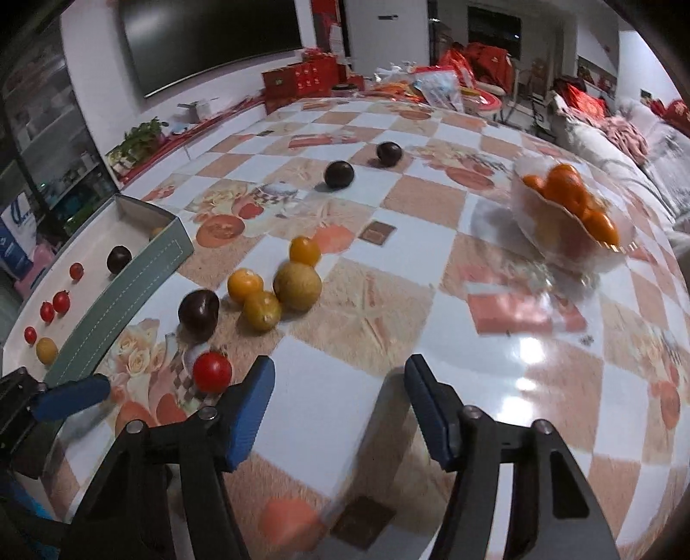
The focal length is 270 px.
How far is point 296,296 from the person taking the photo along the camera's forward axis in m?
0.138

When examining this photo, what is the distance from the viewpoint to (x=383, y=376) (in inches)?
4.91

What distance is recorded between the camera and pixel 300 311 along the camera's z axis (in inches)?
5.99

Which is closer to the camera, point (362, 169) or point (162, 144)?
point (362, 169)

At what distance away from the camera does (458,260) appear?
0.537 ft

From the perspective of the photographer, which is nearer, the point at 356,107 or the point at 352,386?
the point at 352,386

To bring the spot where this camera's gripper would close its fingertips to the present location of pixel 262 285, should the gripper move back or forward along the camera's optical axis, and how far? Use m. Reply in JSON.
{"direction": "forward", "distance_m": 0.024}

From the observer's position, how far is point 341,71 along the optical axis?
6.364 feet

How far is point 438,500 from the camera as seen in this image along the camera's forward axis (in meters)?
0.084

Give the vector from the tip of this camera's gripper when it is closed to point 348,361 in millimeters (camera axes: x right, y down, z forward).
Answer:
(4, -3, 2)

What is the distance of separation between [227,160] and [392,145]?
22.3cm

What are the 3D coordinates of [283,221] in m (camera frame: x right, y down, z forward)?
(-0.044, -0.059, 0.205)

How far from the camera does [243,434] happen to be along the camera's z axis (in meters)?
0.075

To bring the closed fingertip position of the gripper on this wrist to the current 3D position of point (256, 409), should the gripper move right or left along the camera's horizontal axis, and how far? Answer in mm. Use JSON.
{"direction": "left", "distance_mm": 32}

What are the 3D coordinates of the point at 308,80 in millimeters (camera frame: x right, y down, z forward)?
(-252, -1804, 1681)

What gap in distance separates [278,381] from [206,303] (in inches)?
2.34

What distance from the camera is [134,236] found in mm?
224

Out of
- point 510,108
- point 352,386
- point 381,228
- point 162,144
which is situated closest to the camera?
point 352,386

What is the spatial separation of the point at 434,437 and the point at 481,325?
83 millimetres

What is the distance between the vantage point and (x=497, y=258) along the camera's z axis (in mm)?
162

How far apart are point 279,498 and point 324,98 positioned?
631 mm

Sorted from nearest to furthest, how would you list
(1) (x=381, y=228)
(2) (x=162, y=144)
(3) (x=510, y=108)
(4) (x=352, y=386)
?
1. (4) (x=352, y=386)
2. (1) (x=381, y=228)
3. (2) (x=162, y=144)
4. (3) (x=510, y=108)

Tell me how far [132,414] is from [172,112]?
222.8cm

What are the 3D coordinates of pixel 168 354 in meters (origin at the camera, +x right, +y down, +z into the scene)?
(-0.109, 0.038, 0.142)

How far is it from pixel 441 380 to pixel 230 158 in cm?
36.1

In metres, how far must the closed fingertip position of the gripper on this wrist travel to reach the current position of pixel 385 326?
0.033

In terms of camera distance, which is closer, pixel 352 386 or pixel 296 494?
pixel 296 494
